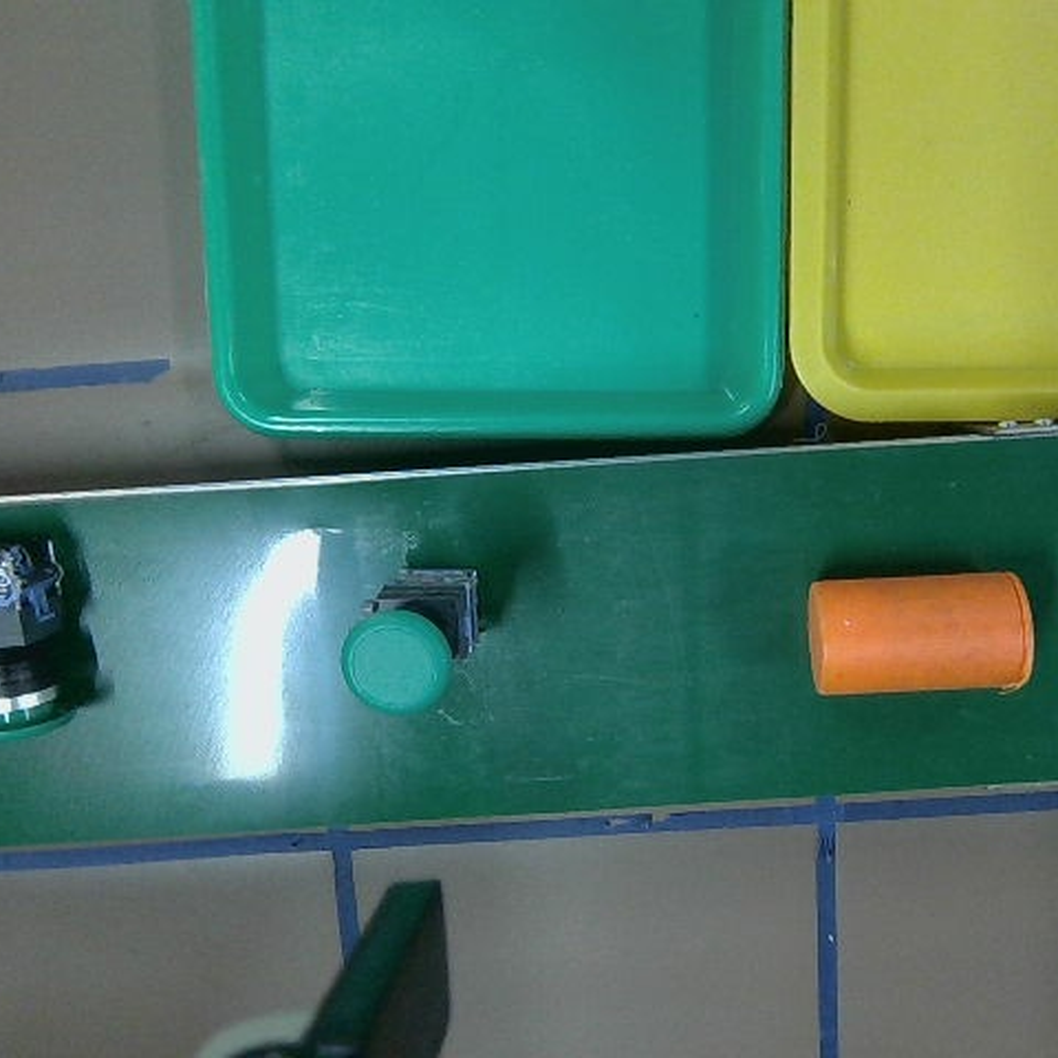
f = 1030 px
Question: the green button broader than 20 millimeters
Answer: Yes

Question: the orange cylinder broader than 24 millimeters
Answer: Yes

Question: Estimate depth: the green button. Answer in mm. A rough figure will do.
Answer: 356

